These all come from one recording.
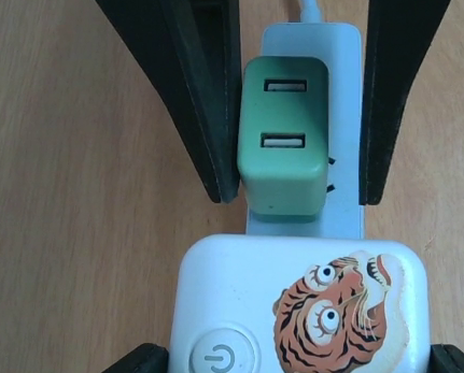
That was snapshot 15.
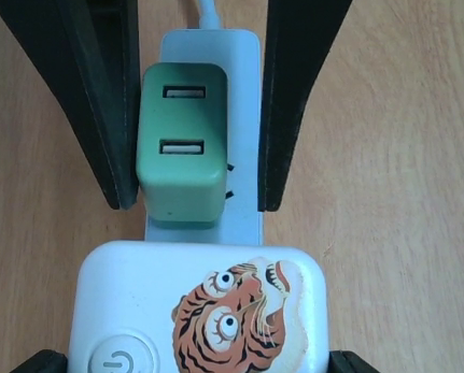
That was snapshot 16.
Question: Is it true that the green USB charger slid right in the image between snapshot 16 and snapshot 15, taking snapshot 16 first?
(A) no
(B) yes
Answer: B

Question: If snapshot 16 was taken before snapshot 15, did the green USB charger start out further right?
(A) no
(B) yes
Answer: A

